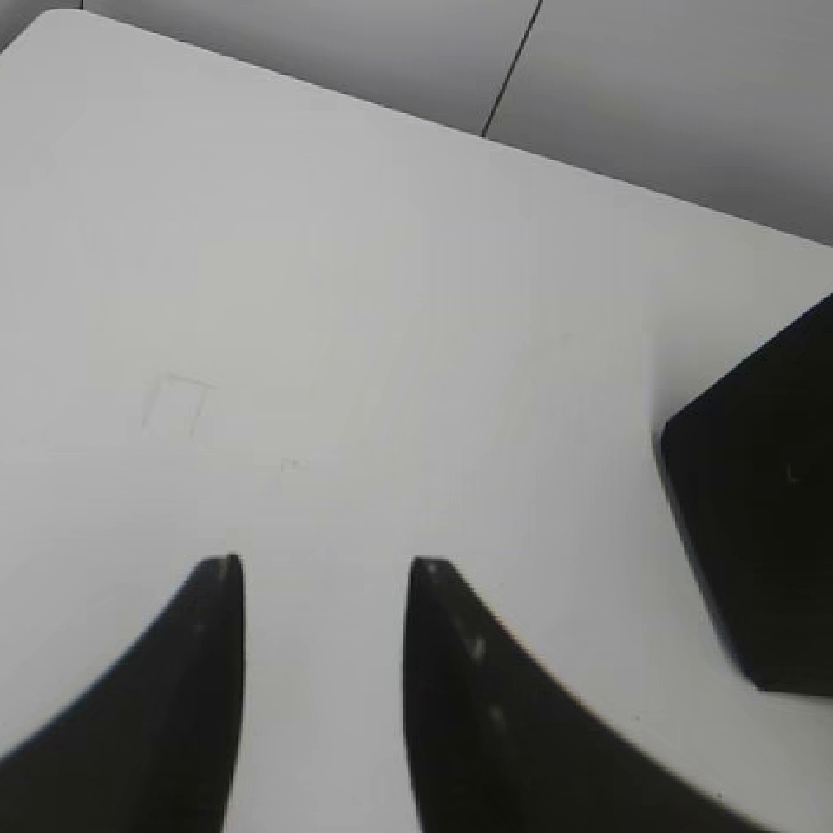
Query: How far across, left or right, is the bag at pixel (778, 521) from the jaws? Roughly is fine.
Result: 0.21 m right.
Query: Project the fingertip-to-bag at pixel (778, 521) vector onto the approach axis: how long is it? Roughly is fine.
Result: 0.25 m.
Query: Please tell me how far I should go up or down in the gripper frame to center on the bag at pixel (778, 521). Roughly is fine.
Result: 0.12 m down.
